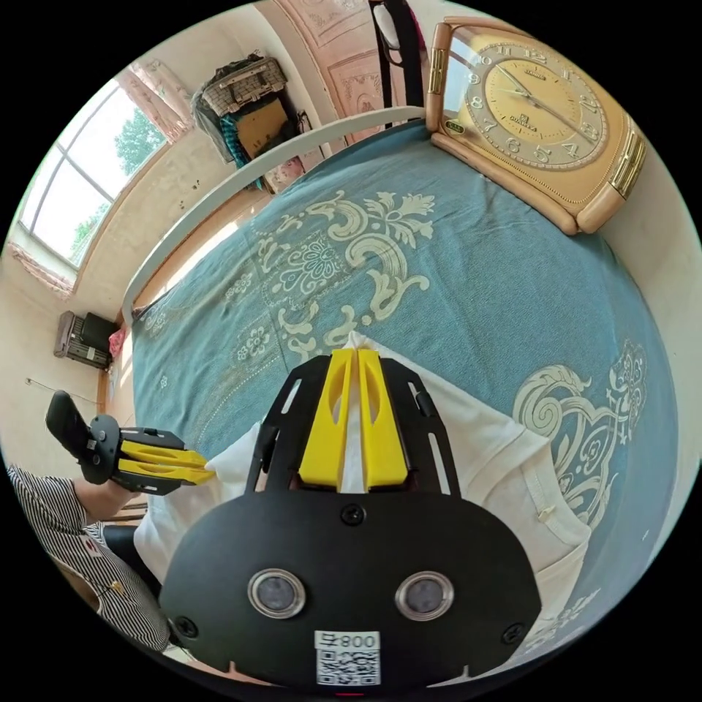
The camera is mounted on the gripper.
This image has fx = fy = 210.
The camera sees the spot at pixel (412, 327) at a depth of 0.196 m.
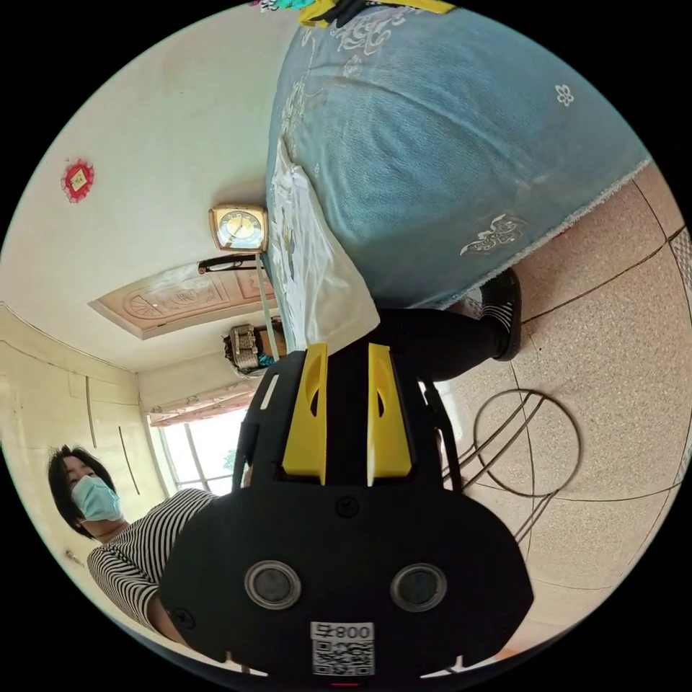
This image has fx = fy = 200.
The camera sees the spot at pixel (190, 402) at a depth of 2.495 m.
